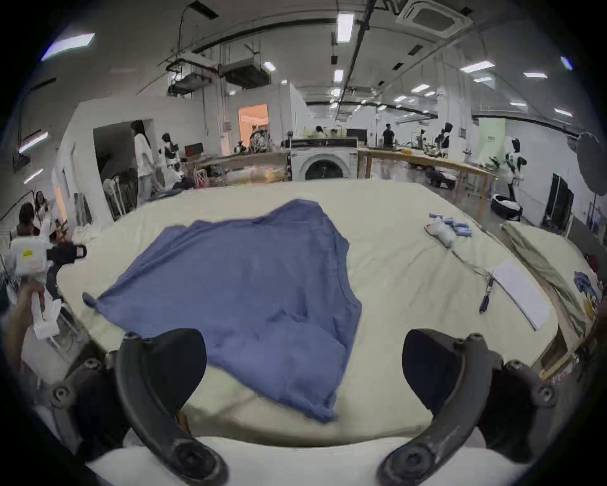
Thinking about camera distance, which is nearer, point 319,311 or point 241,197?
point 319,311

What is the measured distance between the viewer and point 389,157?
1369 millimetres

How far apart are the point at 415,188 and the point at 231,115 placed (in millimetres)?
6894

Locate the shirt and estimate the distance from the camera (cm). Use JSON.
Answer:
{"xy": [245, 278], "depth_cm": 33.6}

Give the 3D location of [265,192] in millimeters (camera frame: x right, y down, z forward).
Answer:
(-185, -244, 838)

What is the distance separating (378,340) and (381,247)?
0.782 feet

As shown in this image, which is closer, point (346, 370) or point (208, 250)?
point (346, 370)

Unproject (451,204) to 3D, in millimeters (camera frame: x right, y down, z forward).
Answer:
(697, -180, 643)

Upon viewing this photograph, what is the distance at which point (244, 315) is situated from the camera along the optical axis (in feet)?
0.86

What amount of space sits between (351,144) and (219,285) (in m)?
1.49

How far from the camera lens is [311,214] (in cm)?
54.0

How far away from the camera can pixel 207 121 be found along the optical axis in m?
4.64

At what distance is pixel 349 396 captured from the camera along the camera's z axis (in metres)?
0.16

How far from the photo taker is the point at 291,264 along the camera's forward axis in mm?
364

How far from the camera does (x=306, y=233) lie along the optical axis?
0.46 m

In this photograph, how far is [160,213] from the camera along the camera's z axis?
726mm

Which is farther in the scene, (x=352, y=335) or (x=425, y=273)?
(x=425, y=273)

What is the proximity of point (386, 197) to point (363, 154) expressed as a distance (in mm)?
924
